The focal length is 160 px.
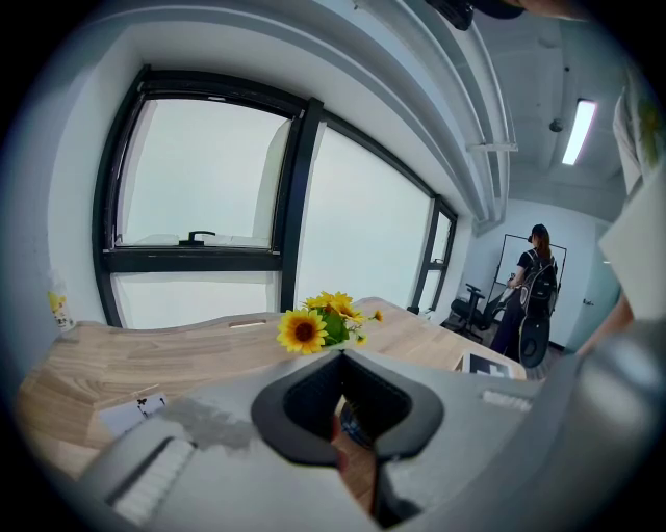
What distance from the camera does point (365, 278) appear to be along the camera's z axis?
1.244 metres

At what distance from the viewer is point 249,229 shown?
0.702m

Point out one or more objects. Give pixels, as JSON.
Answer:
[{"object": "person", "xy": [517, 278]}]

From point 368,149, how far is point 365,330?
114.6 centimetres

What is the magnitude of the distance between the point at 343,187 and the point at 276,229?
51.0cm

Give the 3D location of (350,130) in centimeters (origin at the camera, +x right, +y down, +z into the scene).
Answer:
(9.2, -84.3, 77.8)

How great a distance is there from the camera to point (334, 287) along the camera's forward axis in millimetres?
1078

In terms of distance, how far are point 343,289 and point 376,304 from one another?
410 mm

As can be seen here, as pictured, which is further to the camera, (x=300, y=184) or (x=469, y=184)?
(x=469, y=184)

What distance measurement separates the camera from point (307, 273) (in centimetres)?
93.4

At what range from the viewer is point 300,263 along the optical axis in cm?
87.3

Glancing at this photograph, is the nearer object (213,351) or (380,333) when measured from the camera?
(213,351)

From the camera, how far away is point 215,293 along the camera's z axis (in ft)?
2.136

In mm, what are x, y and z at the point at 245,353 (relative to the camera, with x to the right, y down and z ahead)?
(-221, 212, 326)

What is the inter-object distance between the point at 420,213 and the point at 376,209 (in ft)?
2.462

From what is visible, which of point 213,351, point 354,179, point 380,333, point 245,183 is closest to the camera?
point 213,351

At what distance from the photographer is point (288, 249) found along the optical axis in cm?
73.5

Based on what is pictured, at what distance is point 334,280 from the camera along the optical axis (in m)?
1.062
